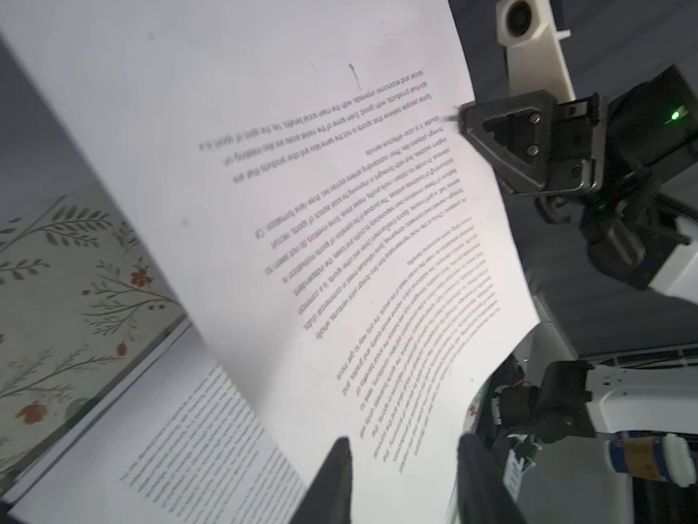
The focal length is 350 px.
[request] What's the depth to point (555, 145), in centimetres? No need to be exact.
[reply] approx. 24 centimetres
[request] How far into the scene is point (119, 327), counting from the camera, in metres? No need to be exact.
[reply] approx. 0.29 metres
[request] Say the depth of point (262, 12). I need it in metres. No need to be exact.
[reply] approx. 0.14 metres
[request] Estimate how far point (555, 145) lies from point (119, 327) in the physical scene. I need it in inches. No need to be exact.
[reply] approx. 14 inches
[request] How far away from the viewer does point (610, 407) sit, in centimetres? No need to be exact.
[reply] approx. 37 centimetres
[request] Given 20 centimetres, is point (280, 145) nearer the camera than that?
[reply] yes
